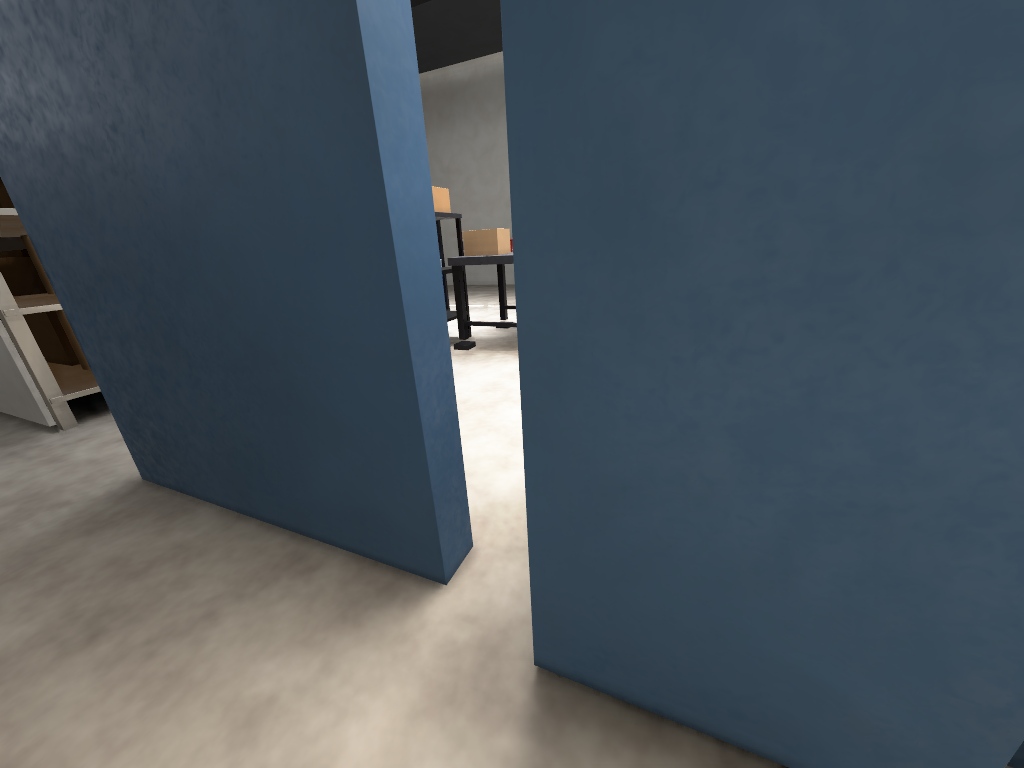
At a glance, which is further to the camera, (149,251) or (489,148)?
(489,148)

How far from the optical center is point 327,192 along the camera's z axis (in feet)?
2.720

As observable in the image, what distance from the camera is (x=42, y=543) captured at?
1.426 m

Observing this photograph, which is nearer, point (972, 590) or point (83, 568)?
point (972, 590)

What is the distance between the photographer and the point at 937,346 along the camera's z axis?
1.413ft

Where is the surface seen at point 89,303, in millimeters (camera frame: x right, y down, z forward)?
(-1577, -300, 1420)

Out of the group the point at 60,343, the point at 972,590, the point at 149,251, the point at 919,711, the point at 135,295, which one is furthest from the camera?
the point at 60,343

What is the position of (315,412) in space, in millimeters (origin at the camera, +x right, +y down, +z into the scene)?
(-574, 83, 1111)

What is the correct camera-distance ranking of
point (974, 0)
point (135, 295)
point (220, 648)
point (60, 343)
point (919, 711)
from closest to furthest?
point (974, 0)
point (919, 711)
point (220, 648)
point (135, 295)
point (60, 343)

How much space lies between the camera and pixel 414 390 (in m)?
0.928

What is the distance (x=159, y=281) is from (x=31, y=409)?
2.262 m

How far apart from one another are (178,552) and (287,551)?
0.400 meters

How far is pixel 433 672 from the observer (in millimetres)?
919

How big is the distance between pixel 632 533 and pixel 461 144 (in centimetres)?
945.5

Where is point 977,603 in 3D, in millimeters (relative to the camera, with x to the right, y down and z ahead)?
(616, 290, 503)

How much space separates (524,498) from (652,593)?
0.841 m

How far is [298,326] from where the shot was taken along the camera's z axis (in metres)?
1.013

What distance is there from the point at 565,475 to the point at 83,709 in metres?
1.258

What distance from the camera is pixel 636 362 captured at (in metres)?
0.571

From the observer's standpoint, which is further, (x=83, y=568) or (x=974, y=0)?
(x=83, y=568)

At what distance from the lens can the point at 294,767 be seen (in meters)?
0.764

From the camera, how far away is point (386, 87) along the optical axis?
2.457ft

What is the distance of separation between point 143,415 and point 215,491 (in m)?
0.438
